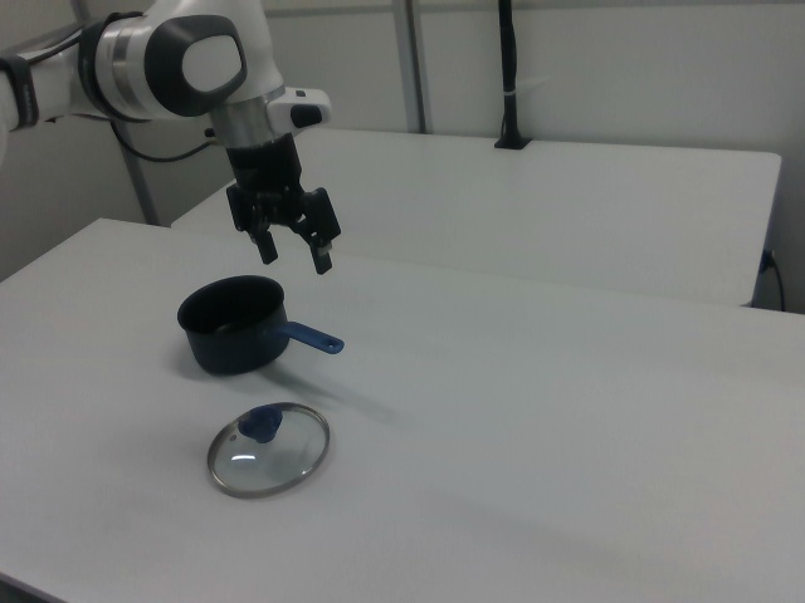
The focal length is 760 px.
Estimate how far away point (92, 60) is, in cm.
72.4
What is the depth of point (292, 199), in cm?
85.5
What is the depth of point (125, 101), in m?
0.724
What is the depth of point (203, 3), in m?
0.724
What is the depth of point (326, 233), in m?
0.863
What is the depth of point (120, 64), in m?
0.702
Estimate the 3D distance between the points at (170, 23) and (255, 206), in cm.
24.2
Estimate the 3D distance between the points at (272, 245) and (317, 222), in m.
0.126
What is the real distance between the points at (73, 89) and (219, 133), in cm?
14.7
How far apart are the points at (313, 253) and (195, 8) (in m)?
0.290
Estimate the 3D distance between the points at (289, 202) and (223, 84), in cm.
16.8
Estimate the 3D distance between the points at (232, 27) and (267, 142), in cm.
12.7
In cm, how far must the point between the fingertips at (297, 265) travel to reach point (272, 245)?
4.8
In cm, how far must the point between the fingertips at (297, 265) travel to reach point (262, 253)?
4.9
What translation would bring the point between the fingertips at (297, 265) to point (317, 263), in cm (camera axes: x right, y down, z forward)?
2.9, -0.1, -4.4
